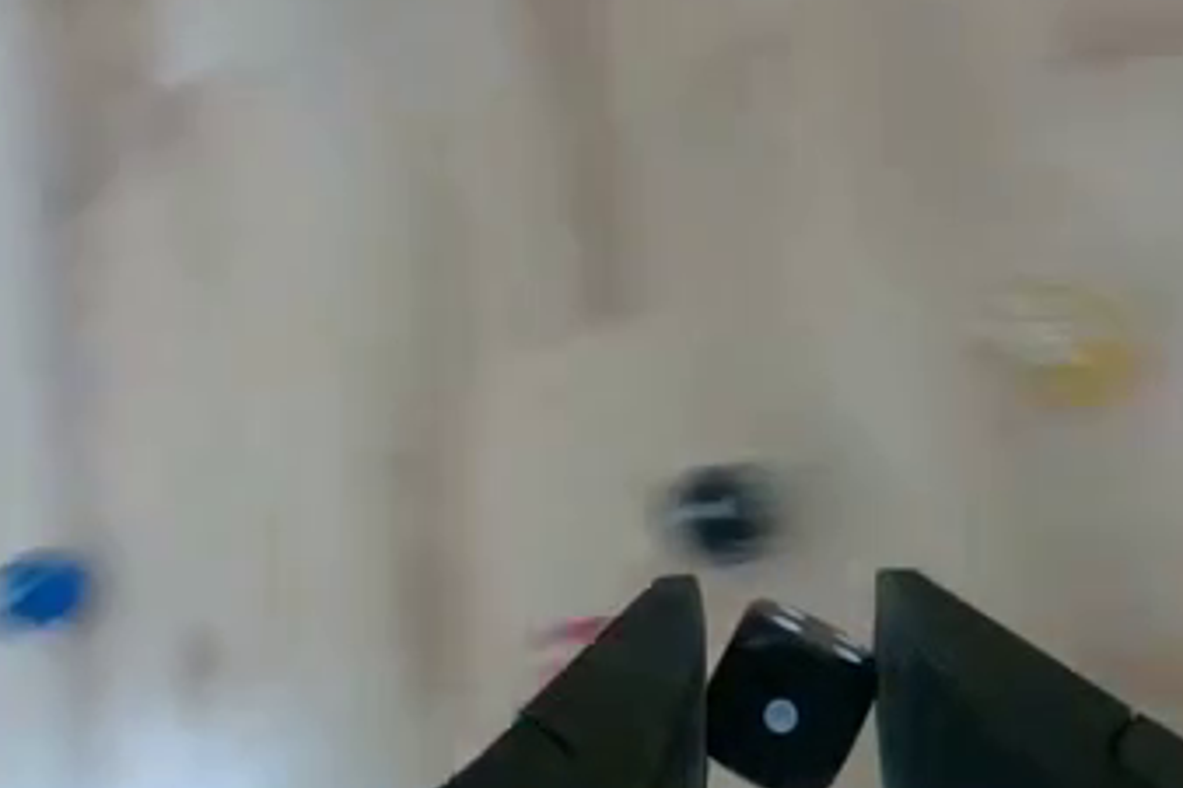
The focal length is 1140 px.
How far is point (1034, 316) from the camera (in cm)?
18.7
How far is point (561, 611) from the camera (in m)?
0.217
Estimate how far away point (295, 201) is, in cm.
27.3
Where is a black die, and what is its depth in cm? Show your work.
Position in the image: (792, 684)
Opposite edges: (748, 779), (825, 626)
Size in the image = sqrt((825 - 748)**2 + (779 - 626)**2) = 171 px
Physical size ~ 1.6 cm
Distance from the camera = focal length * physical size / size in the image = 1140 * 1.6 / 171 = 10.7 cm
